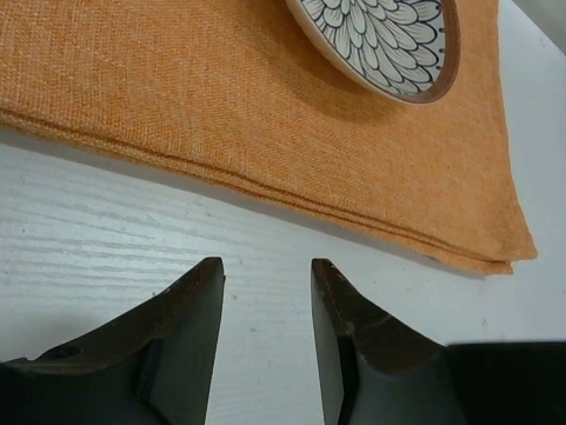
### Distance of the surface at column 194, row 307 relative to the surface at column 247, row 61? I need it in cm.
Somewhere around 19 cm.

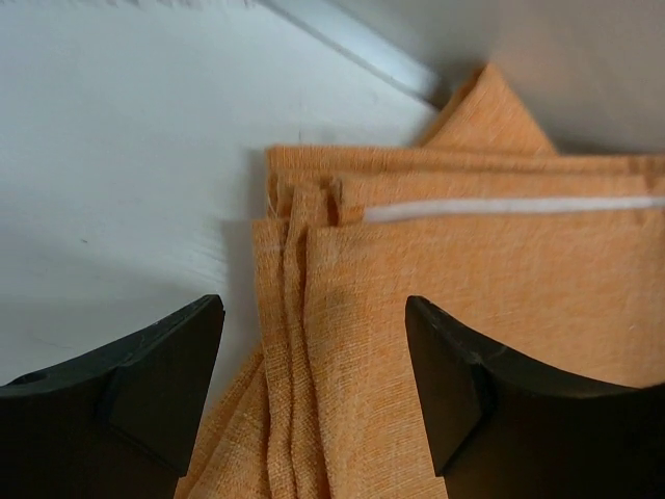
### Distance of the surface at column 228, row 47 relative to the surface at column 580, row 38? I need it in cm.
Somewhere around 17 cm.

